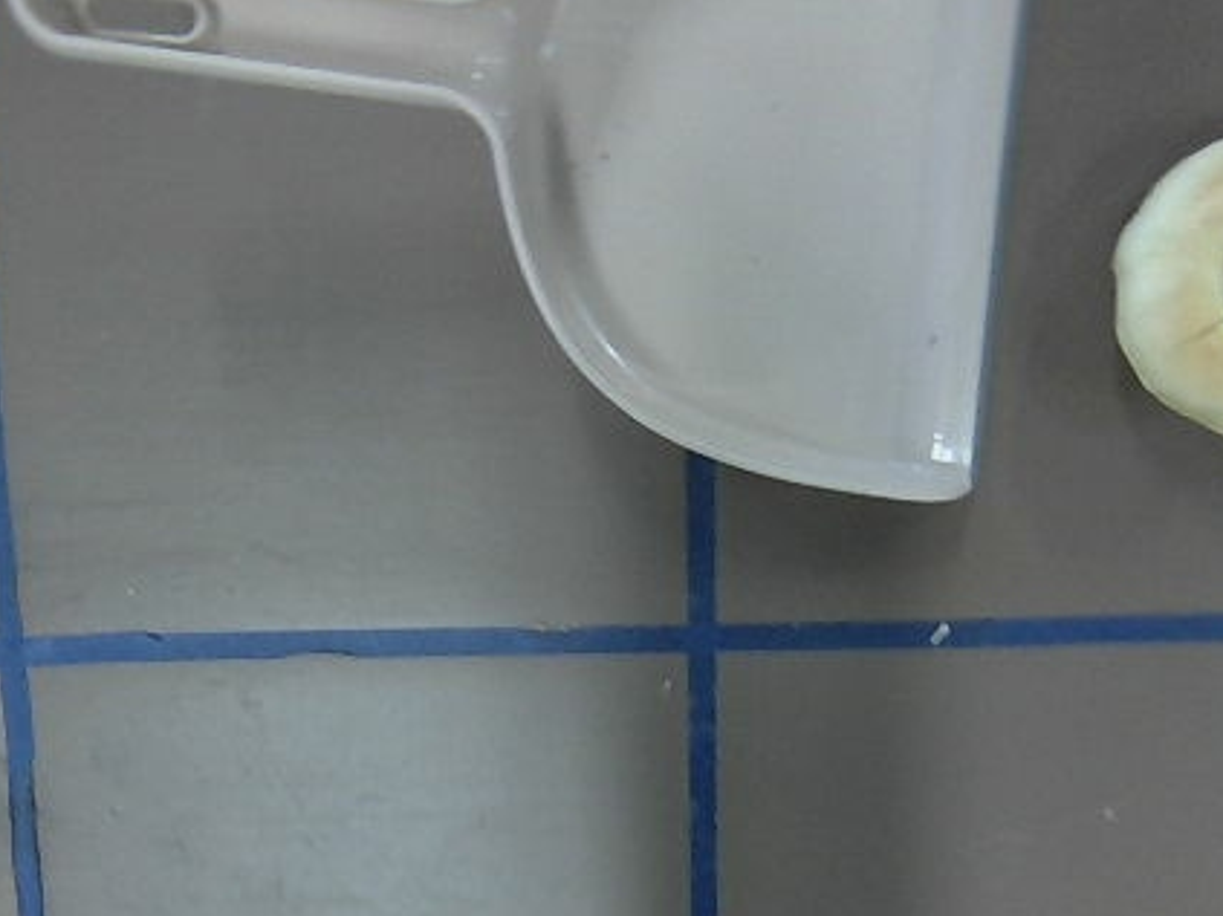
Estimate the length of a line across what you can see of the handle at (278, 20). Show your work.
Physical span ≈ 14.4 cm
Opposite edges: (18, 20), (510, 20)
Span in pixels = 510 - 18 = 492 px
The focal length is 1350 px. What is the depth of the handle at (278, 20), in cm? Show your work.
Distance = focal length * physical span / span in pixels = 1350 * 14.4 / 492 = 39.5 cm
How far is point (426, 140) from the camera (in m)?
0.437
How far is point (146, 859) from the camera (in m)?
0.473
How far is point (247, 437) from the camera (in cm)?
45.1
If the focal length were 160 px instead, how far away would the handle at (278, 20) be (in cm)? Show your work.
Distance = focal length * physical span / span in pixels = 160 * 14.4 / 492 = 4.7 cm
